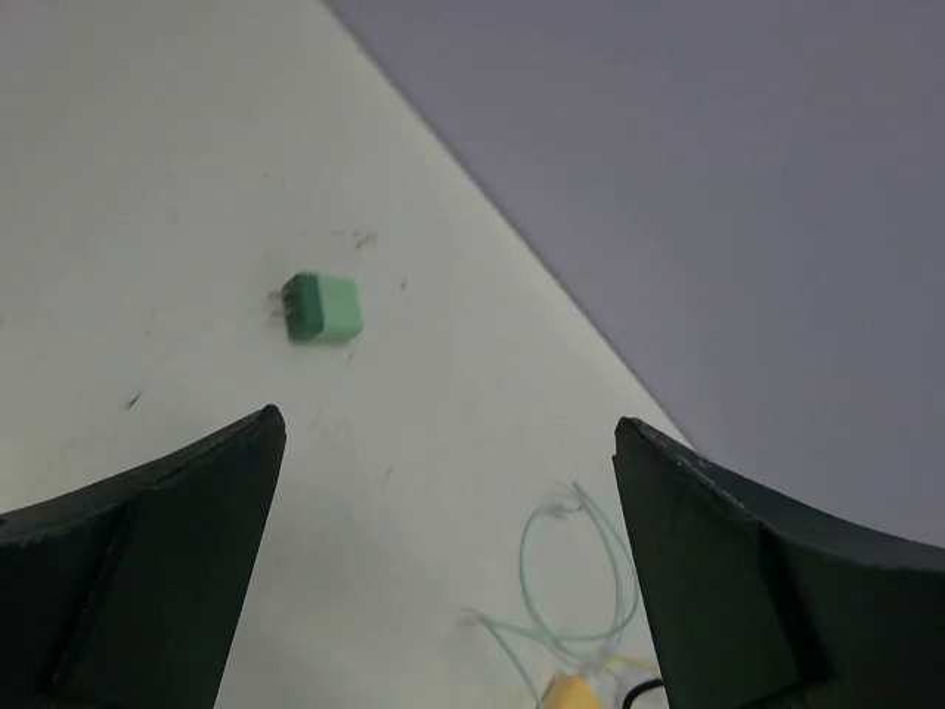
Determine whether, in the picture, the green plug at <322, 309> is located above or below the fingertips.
above

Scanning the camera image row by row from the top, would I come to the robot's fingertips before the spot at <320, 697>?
yes

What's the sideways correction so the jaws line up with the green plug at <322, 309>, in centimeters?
left: 9.3

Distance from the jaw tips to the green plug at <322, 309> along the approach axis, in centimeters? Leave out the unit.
18.2

